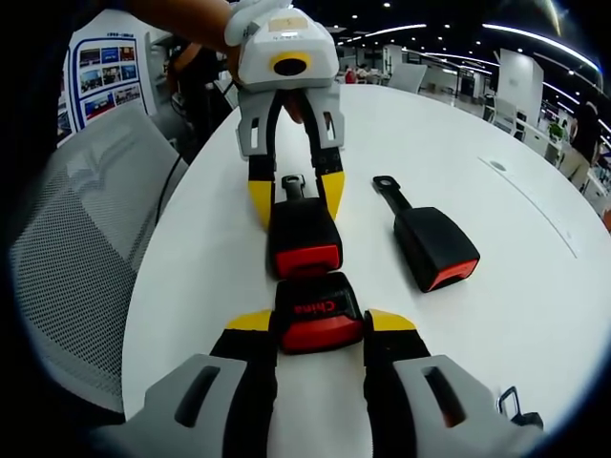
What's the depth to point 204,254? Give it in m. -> 0.177
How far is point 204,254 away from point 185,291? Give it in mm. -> 43
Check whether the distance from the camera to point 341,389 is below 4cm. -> Nope
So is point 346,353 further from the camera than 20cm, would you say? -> Nope
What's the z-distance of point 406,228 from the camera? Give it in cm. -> 15.2
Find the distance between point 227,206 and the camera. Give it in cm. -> 23.1
